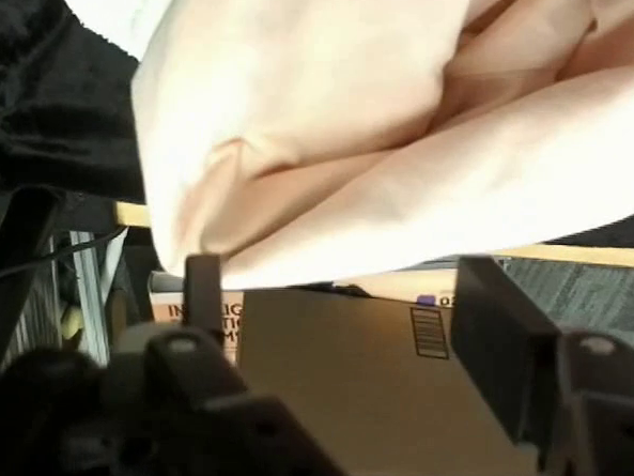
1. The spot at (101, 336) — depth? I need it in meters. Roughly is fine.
1.63 meters
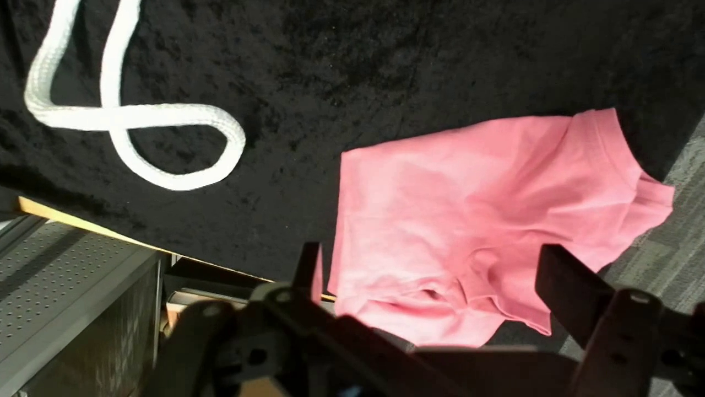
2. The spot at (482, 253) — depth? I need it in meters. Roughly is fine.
0.32 meters
